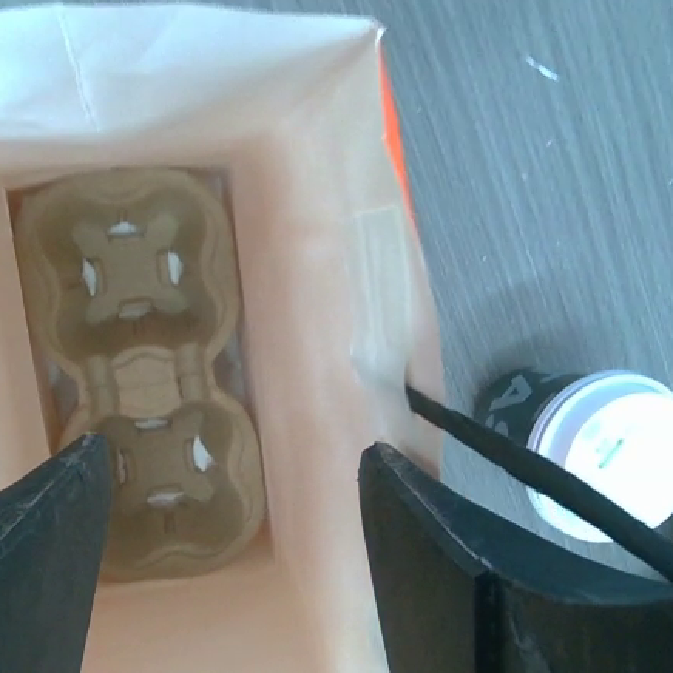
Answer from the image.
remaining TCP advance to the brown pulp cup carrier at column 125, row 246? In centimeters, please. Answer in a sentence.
Projected onto the approach axis, the distance from the fingertips to the brown pulp cup carrier at column 125, row 246 comes to 21.1 cm.
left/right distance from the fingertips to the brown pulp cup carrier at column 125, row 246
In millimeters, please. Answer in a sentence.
The left-right offset of the brown pulp cup carrier at column 125, row 246 with respect to the end effector is 64 mm to the left.
